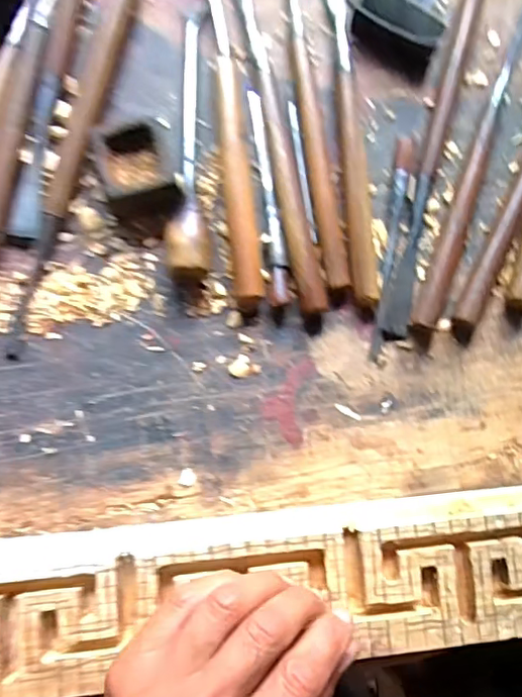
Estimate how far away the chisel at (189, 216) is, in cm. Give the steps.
Opposite edges: (187, 16), (192, 277)
Real size ≈ 16.4 cm
Size in pixels = √((192 - 187)² + (277 - 16)²) = 261 px
Focal length ≈ 580 px
Depth = focal length × real size / size in pixels = 580 × 16.4 / 261 = 36.4 cm
